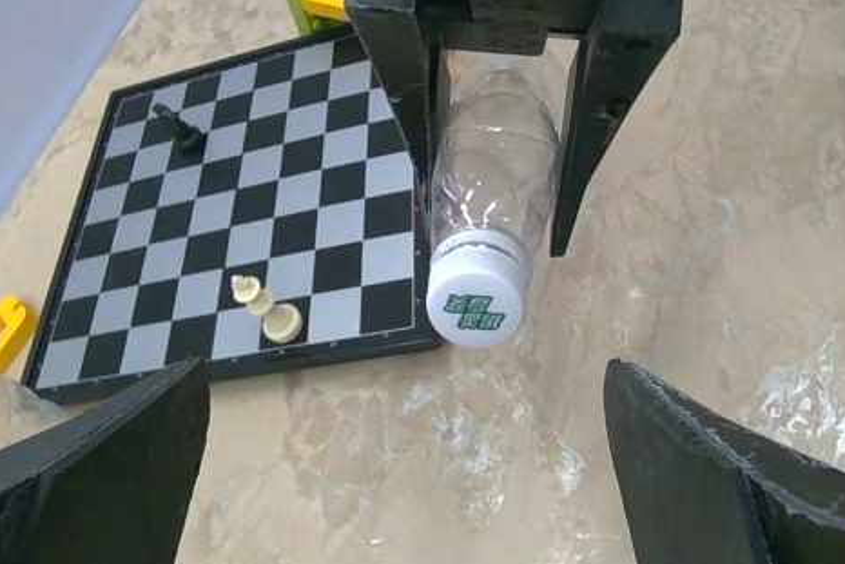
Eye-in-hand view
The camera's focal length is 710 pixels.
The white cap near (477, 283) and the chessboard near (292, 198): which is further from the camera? The chessboard
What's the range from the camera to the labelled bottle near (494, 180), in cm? 23.2 centimetres
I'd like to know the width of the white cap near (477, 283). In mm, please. 28 millimetres
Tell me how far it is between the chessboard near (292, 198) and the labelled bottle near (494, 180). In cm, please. 31.4 centimetres
